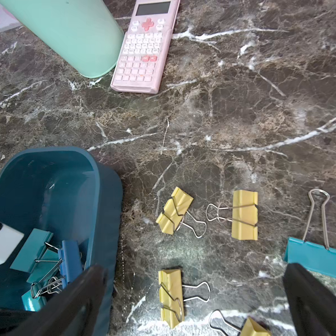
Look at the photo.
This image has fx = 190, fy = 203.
* **distance from camera to the teal clip at pixel x=316, y=258:** 169 millimeters
* **distance from camera to the box at pixel x=105, y=204:** 224 millimeters
* **distance from camera to pixel x=131, y=310:** 243 millimeters
* **distance from camera to pixel x=241, y=97:** 243 millimeters
* **distance from camera to pixel x=318, y=33:** 222 millimeters
* **distance from camera to pixel x=84, y=173:** 307 millimeters
* **depth at pixel x=109, y=41:** 311 millimeters
* **pixel x=51, y=179 depth estimate:** 323 millimeters
